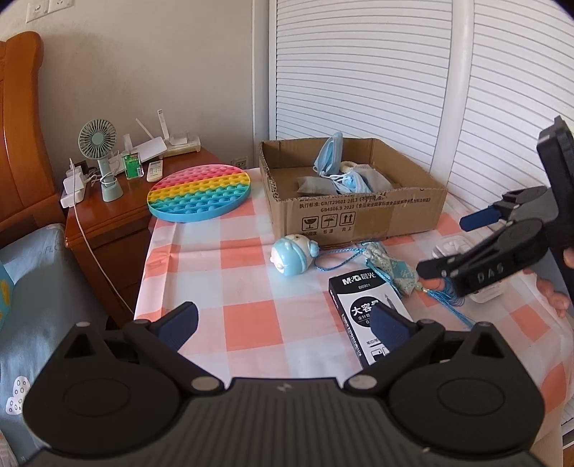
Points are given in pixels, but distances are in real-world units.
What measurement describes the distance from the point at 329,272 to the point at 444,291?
0.149 metres

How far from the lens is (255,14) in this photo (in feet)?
2.495

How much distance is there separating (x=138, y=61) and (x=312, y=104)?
24.86 inches

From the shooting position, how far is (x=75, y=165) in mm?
615

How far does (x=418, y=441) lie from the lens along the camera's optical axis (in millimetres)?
36

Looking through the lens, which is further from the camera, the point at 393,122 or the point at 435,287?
the point at 393,122

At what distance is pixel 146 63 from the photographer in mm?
673

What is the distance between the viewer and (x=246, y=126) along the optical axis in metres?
1.053

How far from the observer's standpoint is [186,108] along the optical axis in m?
0.861

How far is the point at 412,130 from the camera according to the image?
0.576 m

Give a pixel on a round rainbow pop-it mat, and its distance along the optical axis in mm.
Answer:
[199, 191], 452 mm

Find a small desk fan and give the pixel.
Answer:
(98, 138)

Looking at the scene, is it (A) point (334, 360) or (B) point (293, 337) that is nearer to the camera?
(A) point (334, 360)

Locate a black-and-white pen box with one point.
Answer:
[366, 308]

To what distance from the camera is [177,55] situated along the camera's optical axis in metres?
0.723

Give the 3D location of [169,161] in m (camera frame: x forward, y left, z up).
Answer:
(0.752, 0.353, 0.246)

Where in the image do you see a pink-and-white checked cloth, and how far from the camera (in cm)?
(248, 320), 26.7 cm

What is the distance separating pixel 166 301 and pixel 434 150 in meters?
0.600

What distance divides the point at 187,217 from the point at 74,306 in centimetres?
33.2

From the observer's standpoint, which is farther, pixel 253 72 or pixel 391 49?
pixel 253 72

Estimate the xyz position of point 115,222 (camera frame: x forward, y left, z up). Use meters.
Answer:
(0.520, 0.378, 0.043)

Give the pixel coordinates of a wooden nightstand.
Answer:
[118, 212]
